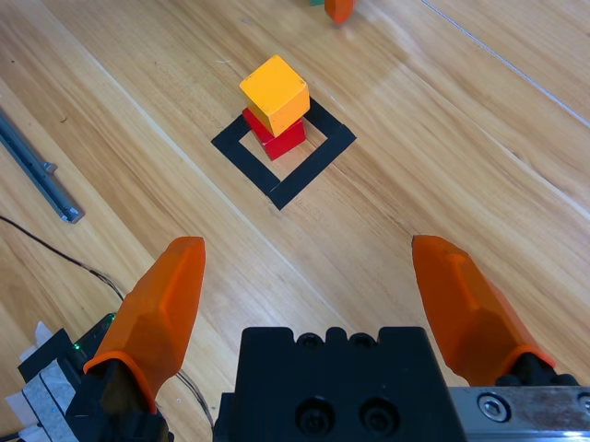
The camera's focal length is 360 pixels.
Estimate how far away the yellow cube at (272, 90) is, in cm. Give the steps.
Actual size ≈ 5.0 cm
Endpoints: (255, 69), (297, 119)
Size in the image = √((297 - 255)² + (119 - 69)²) = 65 px
Distance = focal length × actual size / size in the image = 360 × 5.0 / 65 = 27.7 cm
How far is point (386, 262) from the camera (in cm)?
32.4
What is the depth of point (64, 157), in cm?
37.6
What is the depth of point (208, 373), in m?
0.32
